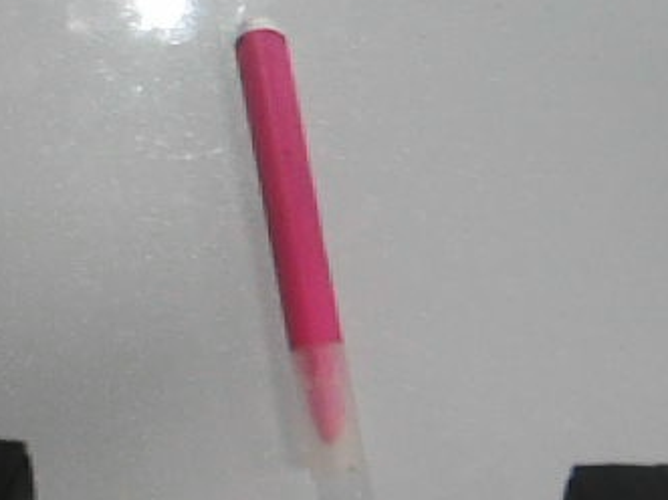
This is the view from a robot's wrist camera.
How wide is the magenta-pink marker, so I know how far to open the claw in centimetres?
1.5 cm
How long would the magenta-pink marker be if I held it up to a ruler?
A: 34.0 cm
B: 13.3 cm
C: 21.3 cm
B
